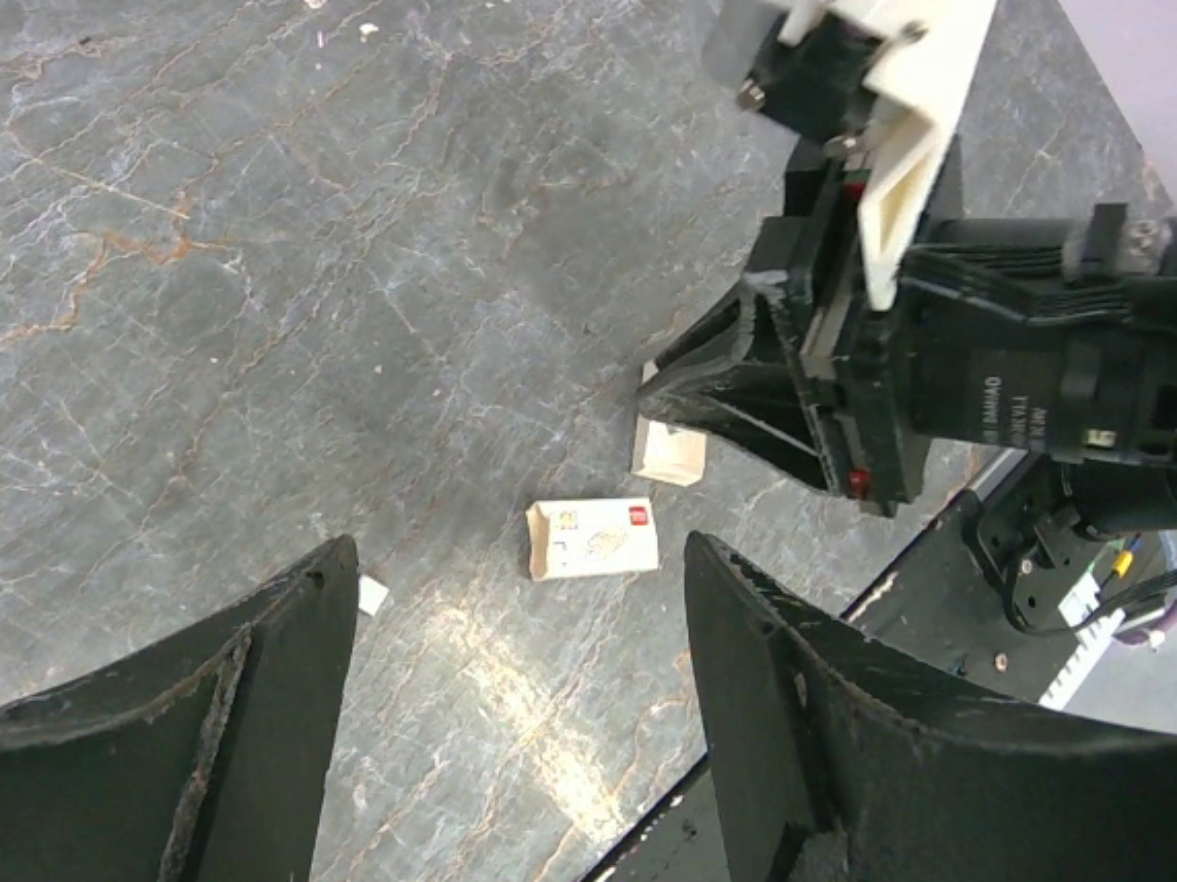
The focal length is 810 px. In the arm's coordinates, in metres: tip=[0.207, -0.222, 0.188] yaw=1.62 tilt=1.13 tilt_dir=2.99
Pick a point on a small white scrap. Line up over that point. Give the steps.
Small white scrap: at (378, 590)
Where the gripper would land: (349, 596)
Error right in the image ≈ 0.010 m
Error up in the image ≈ 0.003 m
Image right, in the arm's axes = (cos(yaw), sin(yaw)) = (cos(1.62), sin(1.62)) = (-0.049, 0.999)
Image up, in the arm's axes = (-sin(yaw), cos(yaw)) = (-0.999, -0.049)
Move = error right × image right + error up × image up = 0.010 × (-0.049, 0.999) + 0.003 × (-0.999, -0.049) = (-0.003, 0.010) m
Goal = tip + move = (0.207, -0.222) + (-0.003, 0.010) = (0.204, -0.212) m
Length of the move = √((-0.003)² + 0.010²) = 0.010 m
Lined up already (within 0.02 m)? 0.010 < 0.02, so yes
